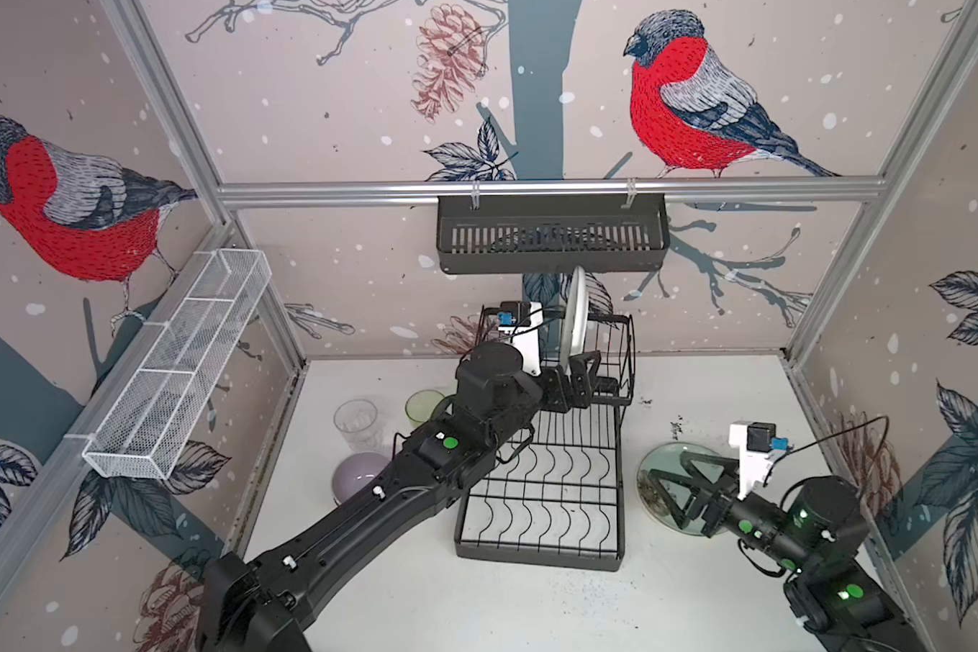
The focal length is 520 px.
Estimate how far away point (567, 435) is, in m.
1.057
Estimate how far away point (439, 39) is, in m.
0.801
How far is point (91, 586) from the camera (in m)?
0.689
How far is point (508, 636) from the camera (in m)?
0.840
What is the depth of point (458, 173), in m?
0.957
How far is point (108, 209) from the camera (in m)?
0.732
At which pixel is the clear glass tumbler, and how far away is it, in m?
(358, 421), 1.079 m
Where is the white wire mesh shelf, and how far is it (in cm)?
(154, 414), 73.0 cm
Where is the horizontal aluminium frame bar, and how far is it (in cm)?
(440, 188), 96.3 cm
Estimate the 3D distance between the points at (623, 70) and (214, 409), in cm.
91.7
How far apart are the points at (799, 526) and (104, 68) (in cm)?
107.4
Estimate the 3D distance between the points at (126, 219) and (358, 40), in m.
0.438
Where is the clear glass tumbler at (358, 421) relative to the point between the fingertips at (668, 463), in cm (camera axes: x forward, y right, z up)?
36.8, -53.5, 4.2
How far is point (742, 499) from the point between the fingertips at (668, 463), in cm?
10.7
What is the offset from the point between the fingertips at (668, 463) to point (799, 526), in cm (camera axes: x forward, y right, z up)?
-15.0, 9.9, -5.0
